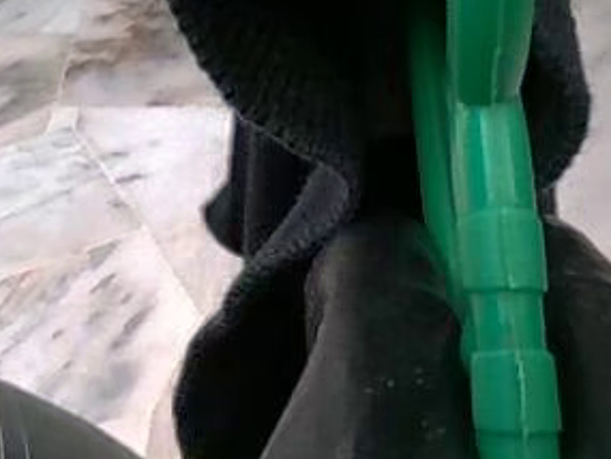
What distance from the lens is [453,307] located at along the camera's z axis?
0.068 m

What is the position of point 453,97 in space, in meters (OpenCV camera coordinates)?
(0.012, -0.011, 0.072)

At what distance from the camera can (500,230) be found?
6.4cm

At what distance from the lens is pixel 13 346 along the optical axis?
114.0 centimetres

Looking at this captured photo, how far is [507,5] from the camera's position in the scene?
0.066 meters

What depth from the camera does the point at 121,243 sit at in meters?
1.228

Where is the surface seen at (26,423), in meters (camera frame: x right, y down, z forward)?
(-0.112, 0.079, 0.354)

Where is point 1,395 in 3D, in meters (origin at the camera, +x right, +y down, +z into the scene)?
(-0.121, 0.067, 0.352)

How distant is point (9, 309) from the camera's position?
1188mm

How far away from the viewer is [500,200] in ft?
0.214

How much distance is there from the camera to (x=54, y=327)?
3.751 ft

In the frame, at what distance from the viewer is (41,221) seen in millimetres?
1301

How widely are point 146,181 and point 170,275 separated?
20.4 cm
